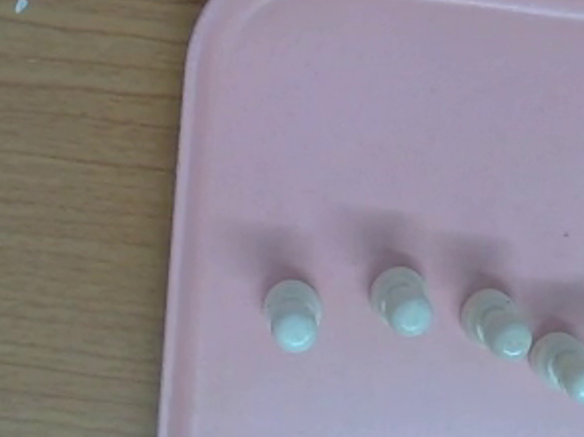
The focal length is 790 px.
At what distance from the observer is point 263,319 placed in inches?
8.68

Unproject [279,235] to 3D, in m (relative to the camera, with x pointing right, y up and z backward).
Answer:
(-0.003, -0.005, -0.218)

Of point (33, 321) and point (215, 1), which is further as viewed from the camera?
point (33, 321)

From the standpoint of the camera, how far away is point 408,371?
0.729ft

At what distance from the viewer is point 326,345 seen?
22.1 cm

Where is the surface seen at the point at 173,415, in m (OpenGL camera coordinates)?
(-0.032, -0.055, -0.218)

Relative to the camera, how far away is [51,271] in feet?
0.723

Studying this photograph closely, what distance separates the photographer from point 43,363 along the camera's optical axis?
223mm

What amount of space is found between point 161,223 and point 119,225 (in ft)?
0.038

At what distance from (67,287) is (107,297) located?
1.1 centimetres

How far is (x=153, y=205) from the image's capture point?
0.219 meters

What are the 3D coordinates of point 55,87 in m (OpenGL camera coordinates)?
(-0.063, 0.035, -0.215)

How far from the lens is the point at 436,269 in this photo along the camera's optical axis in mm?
219

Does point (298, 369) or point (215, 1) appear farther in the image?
point (298, 369)

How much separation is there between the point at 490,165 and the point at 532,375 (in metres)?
0.063

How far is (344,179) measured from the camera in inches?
8.50

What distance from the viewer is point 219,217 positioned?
21.7 centimetres

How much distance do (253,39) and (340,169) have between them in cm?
4.2

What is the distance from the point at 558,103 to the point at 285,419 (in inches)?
4.62
